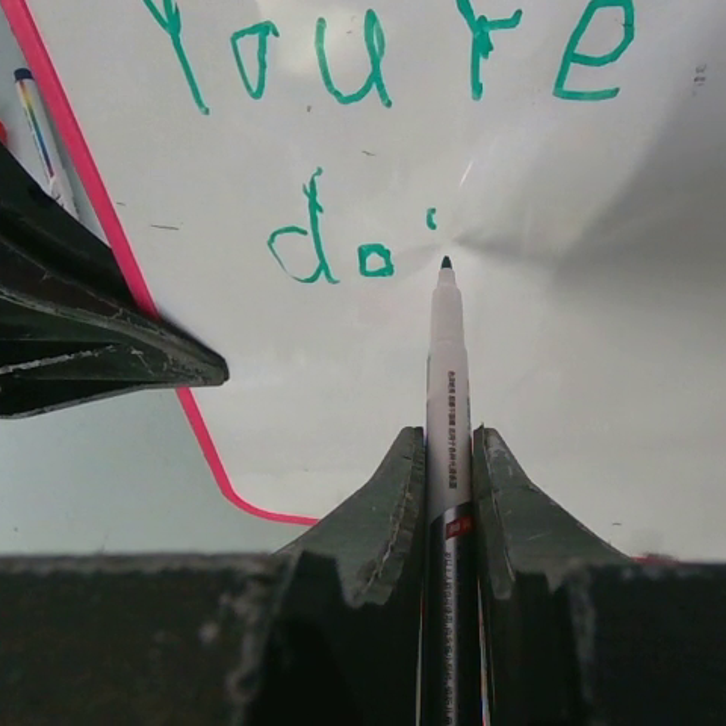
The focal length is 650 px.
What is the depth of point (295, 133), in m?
0.17
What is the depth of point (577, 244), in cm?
18.6
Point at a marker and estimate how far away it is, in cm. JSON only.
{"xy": [451, 628], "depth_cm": 10.1}
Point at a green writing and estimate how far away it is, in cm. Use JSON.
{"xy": [570, 56], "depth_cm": 14.8}
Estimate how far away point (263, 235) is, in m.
0.20
